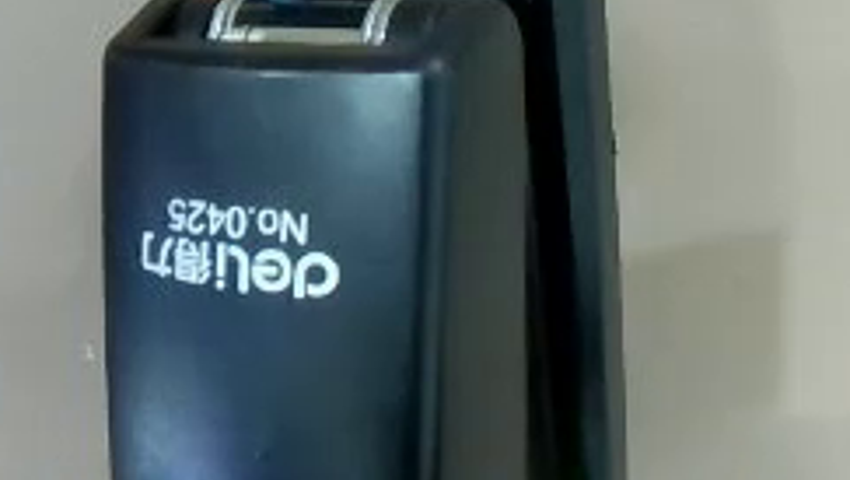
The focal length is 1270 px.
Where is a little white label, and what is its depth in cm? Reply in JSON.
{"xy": [218, 247], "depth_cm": 9.0}
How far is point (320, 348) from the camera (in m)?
0.088
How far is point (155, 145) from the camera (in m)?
0.091
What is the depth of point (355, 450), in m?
0.088
